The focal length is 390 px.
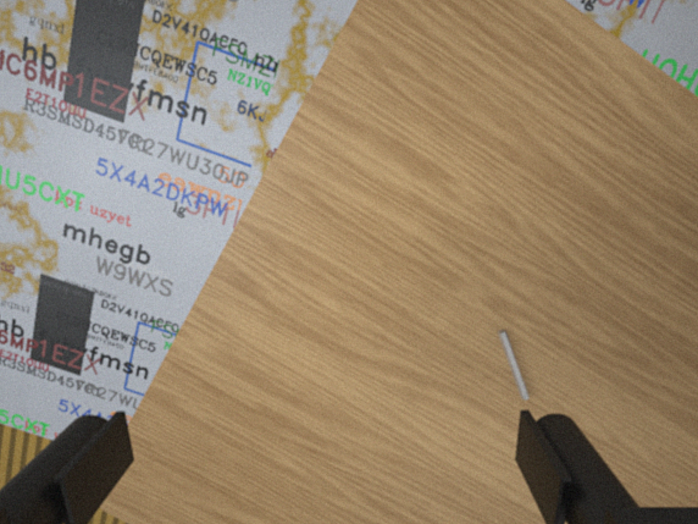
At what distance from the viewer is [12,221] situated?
21.4 cm

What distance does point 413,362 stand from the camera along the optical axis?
218 millimetres

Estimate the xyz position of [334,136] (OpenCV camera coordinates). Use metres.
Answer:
(-0.006, -0.061, 0.187)

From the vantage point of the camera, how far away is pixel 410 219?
0.640 ft

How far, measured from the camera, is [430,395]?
22.3 cm

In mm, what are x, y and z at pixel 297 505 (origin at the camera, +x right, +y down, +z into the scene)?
(-32, 155, 254)

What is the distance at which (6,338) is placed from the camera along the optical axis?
0.24 m

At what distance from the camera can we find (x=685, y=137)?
0.567 feet

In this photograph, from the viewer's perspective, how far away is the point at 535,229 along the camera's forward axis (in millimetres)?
191

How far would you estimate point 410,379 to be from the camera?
22.1cm

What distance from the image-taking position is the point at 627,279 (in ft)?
0.64

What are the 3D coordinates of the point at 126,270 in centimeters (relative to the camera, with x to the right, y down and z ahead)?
(-12.1, 0.4, 21.7)
